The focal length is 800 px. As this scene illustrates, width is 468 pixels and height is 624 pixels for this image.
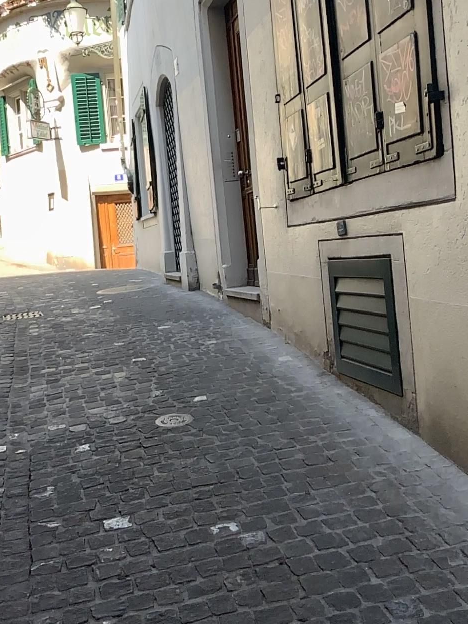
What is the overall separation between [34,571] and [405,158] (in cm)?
212

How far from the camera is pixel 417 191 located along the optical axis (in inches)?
128

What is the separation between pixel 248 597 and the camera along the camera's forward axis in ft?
7.99

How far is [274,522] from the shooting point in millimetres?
2881

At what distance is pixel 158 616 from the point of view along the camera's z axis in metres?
2.38

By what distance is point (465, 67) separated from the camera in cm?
270

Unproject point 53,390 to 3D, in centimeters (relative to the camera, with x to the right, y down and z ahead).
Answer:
(-106, 46, 472)

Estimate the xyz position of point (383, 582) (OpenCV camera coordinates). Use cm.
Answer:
(44, 79, 245)

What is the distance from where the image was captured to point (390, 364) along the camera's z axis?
3.77 meters

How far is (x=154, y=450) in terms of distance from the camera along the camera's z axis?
12.0ft

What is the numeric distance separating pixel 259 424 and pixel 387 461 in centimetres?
75

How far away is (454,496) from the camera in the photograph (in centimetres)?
295

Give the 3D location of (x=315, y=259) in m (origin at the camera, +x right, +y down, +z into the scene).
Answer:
(0.47, -0.31, 4.67)

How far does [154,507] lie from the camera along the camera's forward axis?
3086 millimetres
